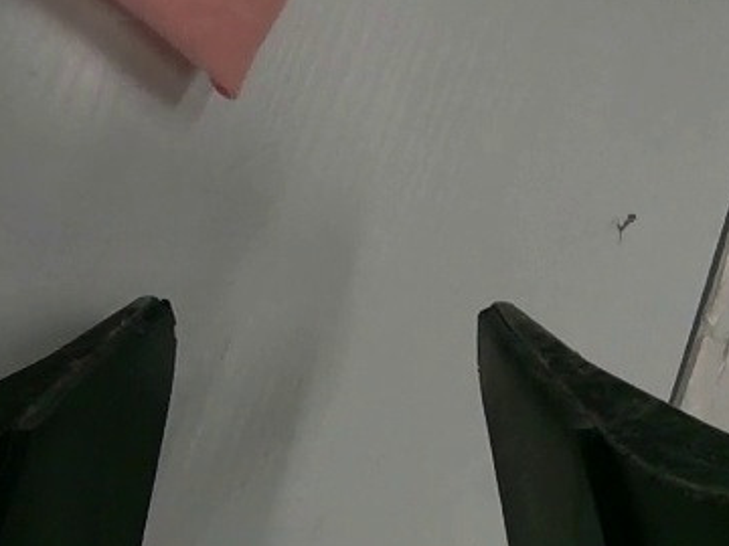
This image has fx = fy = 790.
Find the difference in distance from the camera, pixel x=667, y=152 versus pixel x=244, y=405. 10.4cm.
For this photo, is pixel x=679, y=164 or pixel x=432, y=425 closer to the camera? Pixel x=432, y=425.
How far are pixel x=207, y=540 and pixel x=432, y=425 from each other? 7.3cm.
I'd like to know which is nearer the camera: pixel x=711, y=219 or pixel x=246, y=120. Pixel x=246, y=120.
Is pixel x=207, y=540 more distant from the camera than 30cm? True or false? False.
